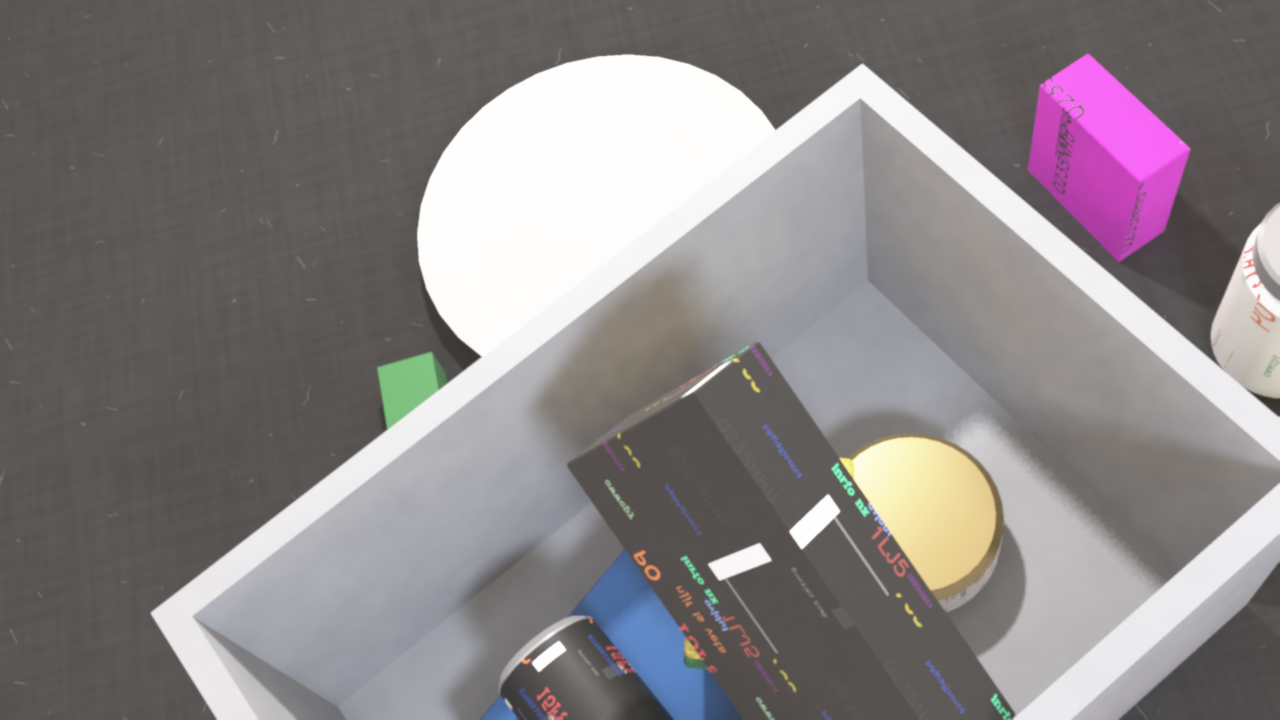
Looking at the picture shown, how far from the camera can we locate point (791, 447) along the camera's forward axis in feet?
1.669

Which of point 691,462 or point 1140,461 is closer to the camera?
point 691,462

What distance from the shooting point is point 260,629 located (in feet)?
2.026

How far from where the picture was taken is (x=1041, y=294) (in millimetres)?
607

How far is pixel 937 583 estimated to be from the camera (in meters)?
0.665

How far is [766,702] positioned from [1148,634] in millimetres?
142

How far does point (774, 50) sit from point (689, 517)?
1.359 ft

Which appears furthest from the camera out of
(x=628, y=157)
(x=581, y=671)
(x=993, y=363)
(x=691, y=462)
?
(x=628, y=157)

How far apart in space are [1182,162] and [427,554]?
16.15 inches

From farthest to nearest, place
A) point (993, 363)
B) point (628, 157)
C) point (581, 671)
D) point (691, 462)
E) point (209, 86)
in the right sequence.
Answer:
point (209, 86) > point (628, 157) > point (993, 363) > point (581, 671) > point (691, 462)

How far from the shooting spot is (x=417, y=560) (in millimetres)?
667

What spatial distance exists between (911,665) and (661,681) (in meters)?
0.181

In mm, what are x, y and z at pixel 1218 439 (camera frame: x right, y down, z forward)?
(225, 31, 560)

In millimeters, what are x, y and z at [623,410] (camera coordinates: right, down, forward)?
(-8, 24, 696)

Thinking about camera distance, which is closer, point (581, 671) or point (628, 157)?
point (581, 671)

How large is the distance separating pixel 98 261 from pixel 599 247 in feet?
1.017

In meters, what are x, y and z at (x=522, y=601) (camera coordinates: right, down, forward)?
(-0.060, 0.123, 0.731)

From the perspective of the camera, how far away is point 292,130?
0.890 meters

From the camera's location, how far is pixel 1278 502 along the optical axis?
1.719 feet

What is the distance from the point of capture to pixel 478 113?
846 millimetres

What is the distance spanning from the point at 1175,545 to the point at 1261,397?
10.6 cm

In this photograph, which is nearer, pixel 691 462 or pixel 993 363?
pixel 691 462

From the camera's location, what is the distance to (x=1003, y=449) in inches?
28.52
